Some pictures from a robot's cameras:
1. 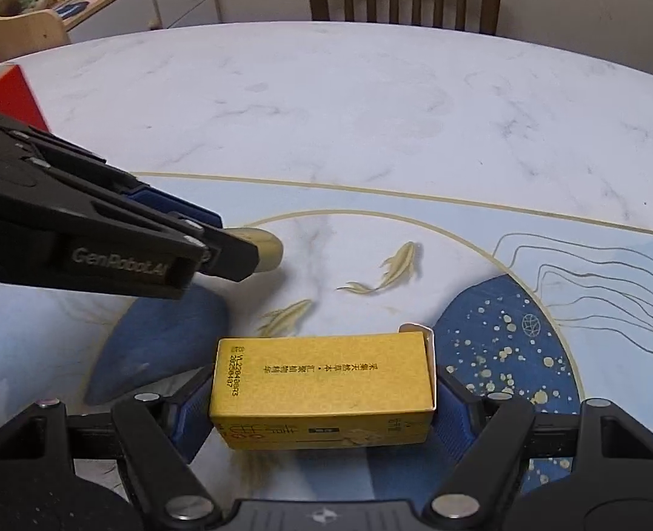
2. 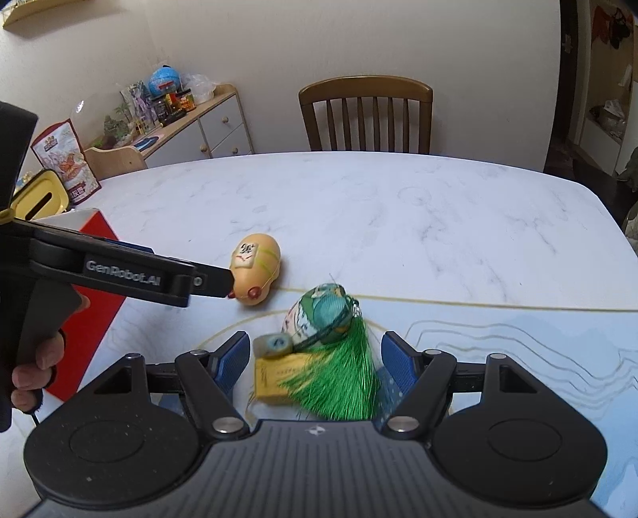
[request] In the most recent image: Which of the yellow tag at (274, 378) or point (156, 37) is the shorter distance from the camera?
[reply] The yellow tag at (274, 378).
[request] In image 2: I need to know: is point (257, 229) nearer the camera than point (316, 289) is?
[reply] No.
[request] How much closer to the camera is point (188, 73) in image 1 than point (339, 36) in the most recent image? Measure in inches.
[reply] 15.0 in.
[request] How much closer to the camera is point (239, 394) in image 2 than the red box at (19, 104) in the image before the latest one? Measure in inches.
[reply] 1.5 in.
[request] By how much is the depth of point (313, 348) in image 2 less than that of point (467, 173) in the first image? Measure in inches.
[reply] 3.4 in.
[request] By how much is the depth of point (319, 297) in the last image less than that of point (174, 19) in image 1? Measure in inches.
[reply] 27.2 in.
